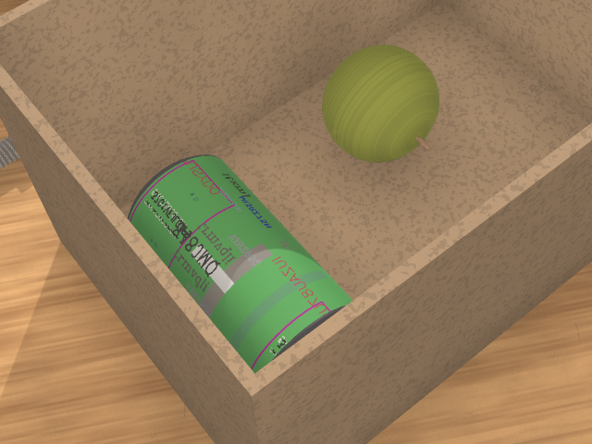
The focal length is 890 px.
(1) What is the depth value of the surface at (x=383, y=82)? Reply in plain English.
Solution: The camera is 483 mm from the surface at (x=383, y=82).
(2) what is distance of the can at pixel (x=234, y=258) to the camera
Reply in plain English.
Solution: 428 mm from the camera.
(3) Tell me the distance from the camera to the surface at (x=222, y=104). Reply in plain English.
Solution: 515 mm, roughly.
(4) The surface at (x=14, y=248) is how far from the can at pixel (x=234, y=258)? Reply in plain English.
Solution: Best guess: 157 mm.
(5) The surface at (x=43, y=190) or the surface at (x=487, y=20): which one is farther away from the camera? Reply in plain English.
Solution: It would be the surface at (x=487, y=20).
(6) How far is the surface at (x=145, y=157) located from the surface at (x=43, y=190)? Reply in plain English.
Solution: ~79 mm
